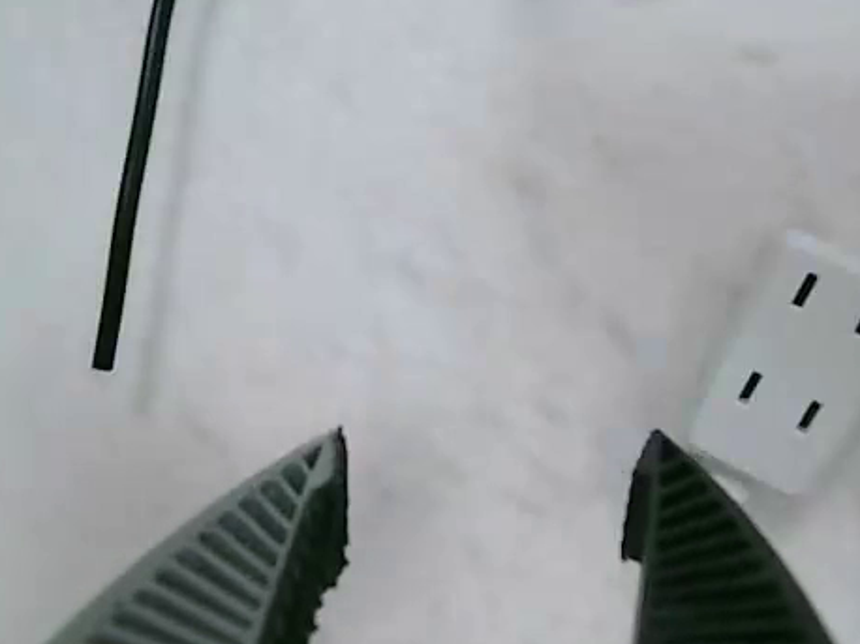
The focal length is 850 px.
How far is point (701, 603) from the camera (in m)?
0.093
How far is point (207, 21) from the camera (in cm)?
19.2
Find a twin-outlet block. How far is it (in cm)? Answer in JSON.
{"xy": [800, 367], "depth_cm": 17.2}
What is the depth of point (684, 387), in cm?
17.9
